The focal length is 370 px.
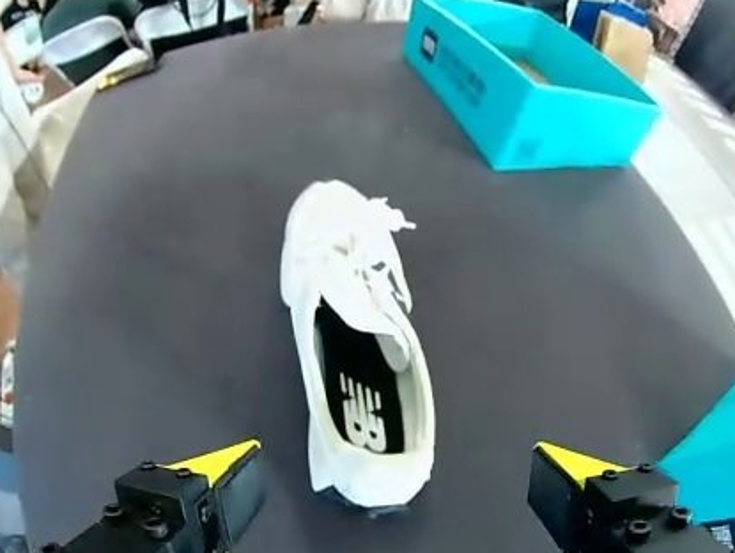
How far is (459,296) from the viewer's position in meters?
0.358

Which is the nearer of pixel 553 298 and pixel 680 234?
pixel 553 298

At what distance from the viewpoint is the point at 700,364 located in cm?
33.1

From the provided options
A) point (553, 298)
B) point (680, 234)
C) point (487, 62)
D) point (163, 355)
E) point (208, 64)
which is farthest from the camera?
point (208, 64)

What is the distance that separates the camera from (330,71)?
0.585 m

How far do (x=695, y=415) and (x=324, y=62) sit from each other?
2.595 feet

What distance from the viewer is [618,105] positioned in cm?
39.1

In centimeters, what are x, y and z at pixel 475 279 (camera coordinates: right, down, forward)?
(11.0, 0.2, 37.2)

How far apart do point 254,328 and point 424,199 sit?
0.239 meters

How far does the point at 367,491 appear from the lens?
184 millimetres

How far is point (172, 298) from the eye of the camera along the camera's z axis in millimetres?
337

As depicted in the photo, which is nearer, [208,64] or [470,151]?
[470,151]

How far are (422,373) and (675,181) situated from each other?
2.866 metres

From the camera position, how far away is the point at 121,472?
24.2cm

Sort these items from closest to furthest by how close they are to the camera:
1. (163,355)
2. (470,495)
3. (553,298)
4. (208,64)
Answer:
(470,495) → (163,355) → (553,298) → (208,64)

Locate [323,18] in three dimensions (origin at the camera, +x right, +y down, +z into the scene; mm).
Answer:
(-159, -836, 992)

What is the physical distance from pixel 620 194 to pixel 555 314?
0.295m

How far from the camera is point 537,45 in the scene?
638mm

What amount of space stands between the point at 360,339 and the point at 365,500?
12.6 cm

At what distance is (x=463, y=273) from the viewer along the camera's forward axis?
14.71 inches

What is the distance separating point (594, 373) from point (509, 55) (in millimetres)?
703

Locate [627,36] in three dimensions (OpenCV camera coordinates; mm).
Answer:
(1906, -1932, 1893)

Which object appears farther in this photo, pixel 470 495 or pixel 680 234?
pixel 680 234
